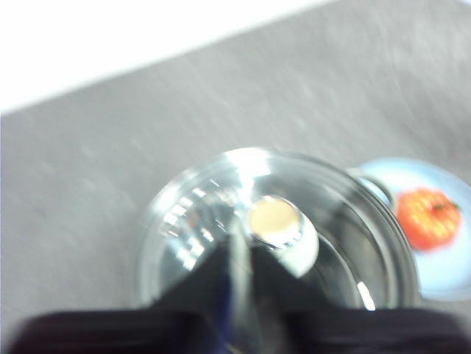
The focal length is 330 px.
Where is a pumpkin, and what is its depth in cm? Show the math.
Position in the image: (428, 217)
Opposite edges: (416, 189), (445, 246)
Apparent span = sqrt((445 - 416)**2 + (246 - 189)**2) = 64 px
True span ~ 7.5 cm
Depth = focal length * true span / apparent span = 330 * 7.5 / 64 = 38.7 cm
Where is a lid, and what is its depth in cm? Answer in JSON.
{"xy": [192, 214], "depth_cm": 34.2}
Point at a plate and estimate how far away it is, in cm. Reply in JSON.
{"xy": [449, 273], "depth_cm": 41.3}
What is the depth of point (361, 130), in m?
0.580
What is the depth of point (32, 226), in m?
0.480
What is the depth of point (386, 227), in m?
0.311
